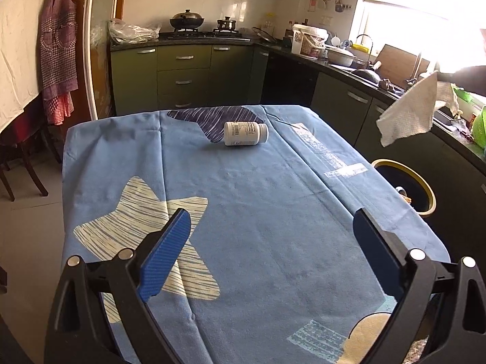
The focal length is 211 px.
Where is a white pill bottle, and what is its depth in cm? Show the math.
Location: (246, 134)
Edges: (245, 121), (245, 145)
Span in the image = 145 - 121 = 24 px
Physical span ≈ 4.7 cm
Depth = focal length · physical span / span in the image = 211 · 4.7 / 24 = 41.3 cm
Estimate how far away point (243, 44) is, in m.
1.695
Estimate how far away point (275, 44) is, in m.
1.761
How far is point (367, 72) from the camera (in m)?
1.100
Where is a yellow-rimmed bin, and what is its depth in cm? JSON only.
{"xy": [404, 170], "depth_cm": 57.1}
